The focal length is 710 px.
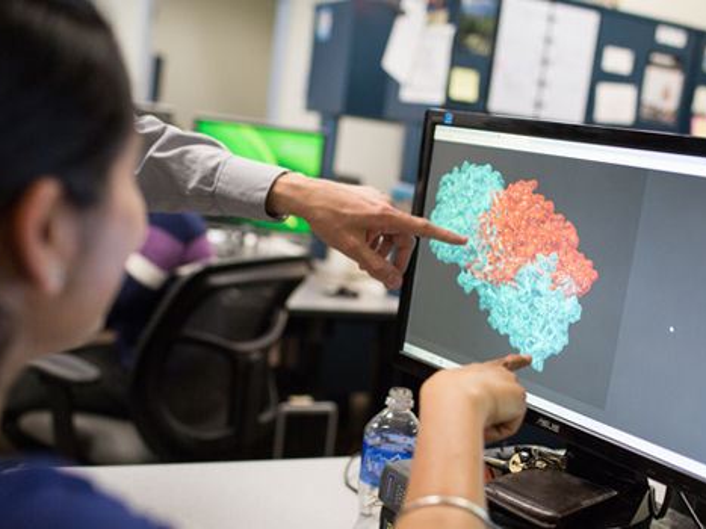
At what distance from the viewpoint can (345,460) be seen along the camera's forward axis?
1067 millimetres

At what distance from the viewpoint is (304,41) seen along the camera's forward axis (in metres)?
5.11

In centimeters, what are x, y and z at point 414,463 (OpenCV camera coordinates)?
(5, 16, 58)

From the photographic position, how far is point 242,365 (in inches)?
64.9

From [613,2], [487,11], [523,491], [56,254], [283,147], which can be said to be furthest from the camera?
[613,2]

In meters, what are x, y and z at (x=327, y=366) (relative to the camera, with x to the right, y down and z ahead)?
(-0.10, 0.38, 2.69)

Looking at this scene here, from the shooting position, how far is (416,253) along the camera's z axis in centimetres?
89

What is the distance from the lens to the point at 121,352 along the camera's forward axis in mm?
1860

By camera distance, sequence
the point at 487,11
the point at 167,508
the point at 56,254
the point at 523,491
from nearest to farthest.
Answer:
the point at 56,254, the point at 523,491, the point at 167,508, the point at 487,11

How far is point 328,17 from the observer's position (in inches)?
107

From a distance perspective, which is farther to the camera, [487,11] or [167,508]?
[487,11]

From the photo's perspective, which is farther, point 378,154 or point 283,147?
point 378,154

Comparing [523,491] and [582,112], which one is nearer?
[523,491]

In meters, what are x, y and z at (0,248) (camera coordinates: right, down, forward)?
(-0.20, -0.01, 0.42)

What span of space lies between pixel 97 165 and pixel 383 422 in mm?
577

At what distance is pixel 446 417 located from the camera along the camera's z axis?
0.60m

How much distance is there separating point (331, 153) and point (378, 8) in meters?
0.58

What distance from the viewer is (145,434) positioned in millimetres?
1590

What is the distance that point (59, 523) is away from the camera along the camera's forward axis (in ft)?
1.34

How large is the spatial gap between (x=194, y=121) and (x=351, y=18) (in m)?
0.70

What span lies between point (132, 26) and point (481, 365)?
5363mm

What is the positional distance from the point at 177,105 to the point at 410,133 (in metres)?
4.52

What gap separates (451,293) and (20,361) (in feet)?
1.68
